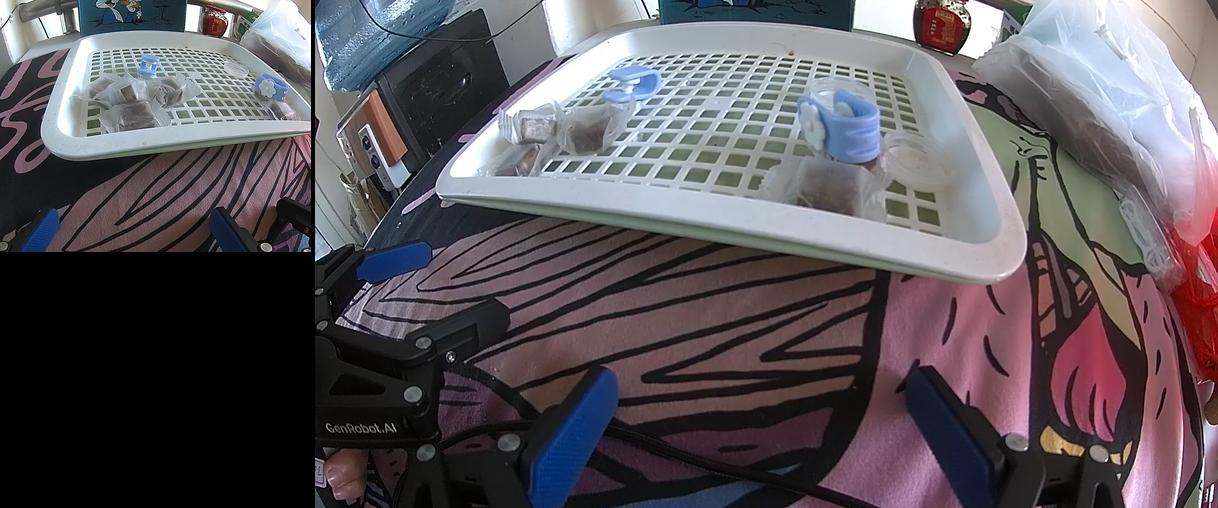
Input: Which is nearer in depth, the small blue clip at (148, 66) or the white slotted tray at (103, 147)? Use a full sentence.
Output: Between the small blue clip at (148, 66) and the white slotted tray at (103, 147), the one that comes first in depth is the white slotted tray.
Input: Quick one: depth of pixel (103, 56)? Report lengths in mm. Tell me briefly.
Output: Pixel (103, 56) appears at a camera distance of 252 mm.
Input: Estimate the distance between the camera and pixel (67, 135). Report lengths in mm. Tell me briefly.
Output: From the lens, pixel (67, 135) is about 101 mm away.
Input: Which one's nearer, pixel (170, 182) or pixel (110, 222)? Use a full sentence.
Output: Between pixel (170, 182) and pixel (110, 222), the one closer to the camera is pixel (110, 222).
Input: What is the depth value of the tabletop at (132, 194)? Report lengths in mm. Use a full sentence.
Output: Measured from the camera, the tabletop at (132, 194) is 115 mm away.
